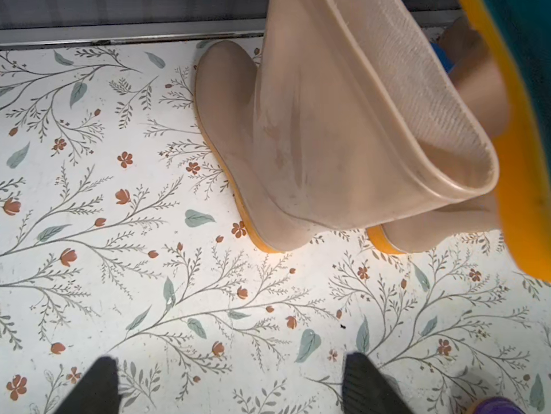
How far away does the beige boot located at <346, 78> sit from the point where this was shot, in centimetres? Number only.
18.7
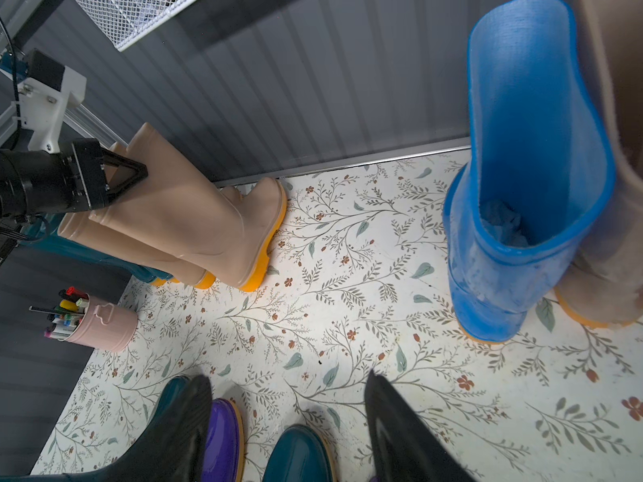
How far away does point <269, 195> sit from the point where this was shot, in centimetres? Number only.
55.1
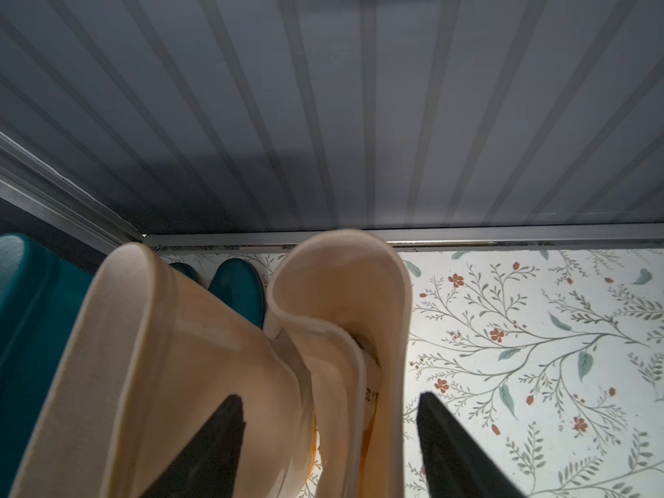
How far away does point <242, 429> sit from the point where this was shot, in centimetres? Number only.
9.6
